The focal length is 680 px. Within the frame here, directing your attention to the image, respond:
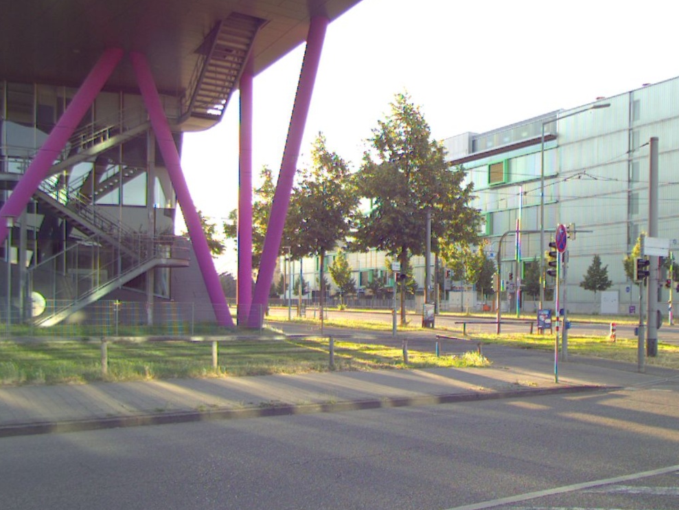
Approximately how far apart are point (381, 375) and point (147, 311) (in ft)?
72.3

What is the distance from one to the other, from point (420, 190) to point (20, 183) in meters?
20.2

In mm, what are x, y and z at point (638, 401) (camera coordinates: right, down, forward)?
(5023, 2346, 11015)

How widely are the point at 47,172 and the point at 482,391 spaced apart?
2567cm

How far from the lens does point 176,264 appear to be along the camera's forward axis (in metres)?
38.7

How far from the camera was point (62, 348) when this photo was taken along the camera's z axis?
18.7m

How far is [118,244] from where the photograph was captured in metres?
32.7

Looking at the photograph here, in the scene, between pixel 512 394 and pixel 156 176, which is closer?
pixel 512 394

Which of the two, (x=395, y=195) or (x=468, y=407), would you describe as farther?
(x=395, y=195)

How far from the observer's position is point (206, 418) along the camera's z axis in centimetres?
905

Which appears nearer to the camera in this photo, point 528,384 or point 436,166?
point 528,384

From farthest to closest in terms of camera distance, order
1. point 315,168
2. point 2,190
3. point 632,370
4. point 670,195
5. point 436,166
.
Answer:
point 670,195
point 315,168
point 436,166
point 2,190
point 632,370

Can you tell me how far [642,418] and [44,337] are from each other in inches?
728

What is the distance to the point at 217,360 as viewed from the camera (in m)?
15.9

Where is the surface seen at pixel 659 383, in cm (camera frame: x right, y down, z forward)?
(675, 259, 1385)

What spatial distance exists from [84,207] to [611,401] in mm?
30562

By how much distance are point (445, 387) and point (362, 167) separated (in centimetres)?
3002

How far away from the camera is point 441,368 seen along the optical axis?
14718 millimetres

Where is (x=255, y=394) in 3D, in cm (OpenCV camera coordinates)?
(-133, 213, 1066)

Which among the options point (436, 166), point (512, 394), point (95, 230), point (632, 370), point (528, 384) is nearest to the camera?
point (512, 394)

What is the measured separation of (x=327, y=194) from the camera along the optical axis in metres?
50.5

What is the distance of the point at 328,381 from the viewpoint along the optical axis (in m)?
12.3

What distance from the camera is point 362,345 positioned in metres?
21.3
